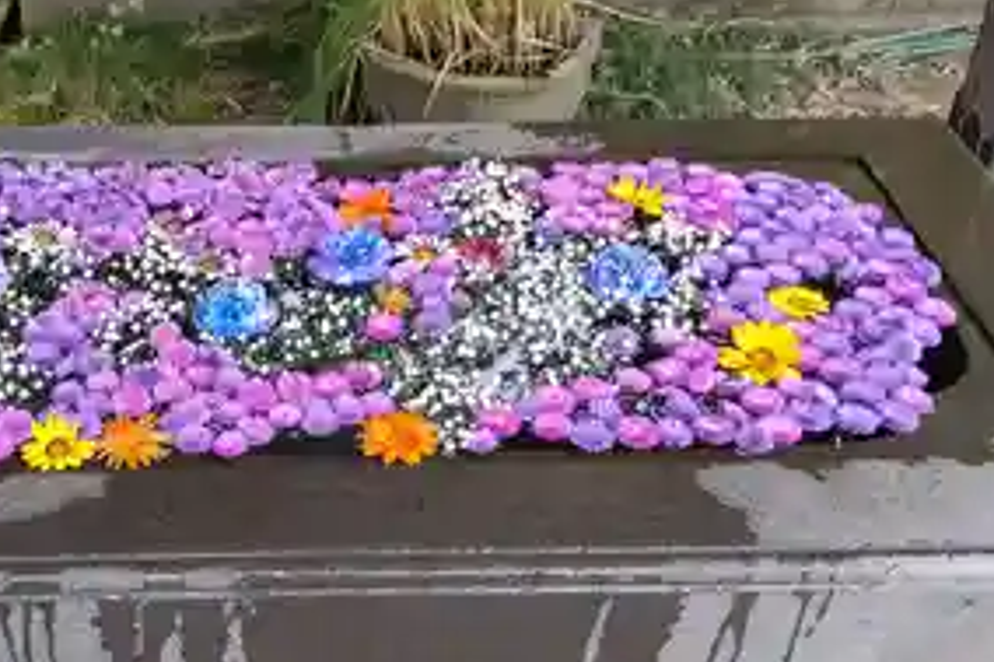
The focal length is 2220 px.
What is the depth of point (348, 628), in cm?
157.7
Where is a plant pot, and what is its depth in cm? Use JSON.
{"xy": [477, 92], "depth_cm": 275.0}
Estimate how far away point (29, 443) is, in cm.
163.9
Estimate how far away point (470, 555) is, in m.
1.562
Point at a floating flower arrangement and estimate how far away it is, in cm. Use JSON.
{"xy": [323, 316], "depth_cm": 175.3}
